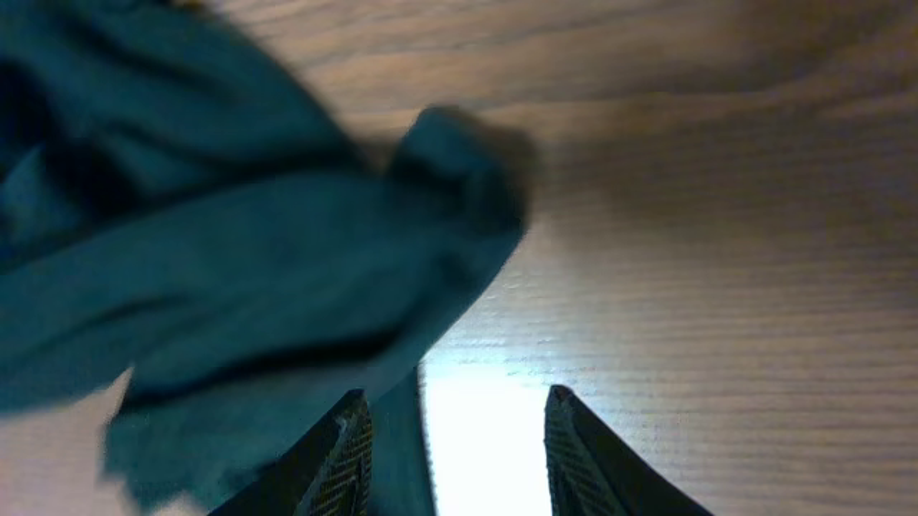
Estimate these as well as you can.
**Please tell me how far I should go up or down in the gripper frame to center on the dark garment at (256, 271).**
Down by 1.0 in.

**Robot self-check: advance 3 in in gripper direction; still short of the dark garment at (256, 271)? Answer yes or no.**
Yes.

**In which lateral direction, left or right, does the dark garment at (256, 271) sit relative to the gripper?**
left

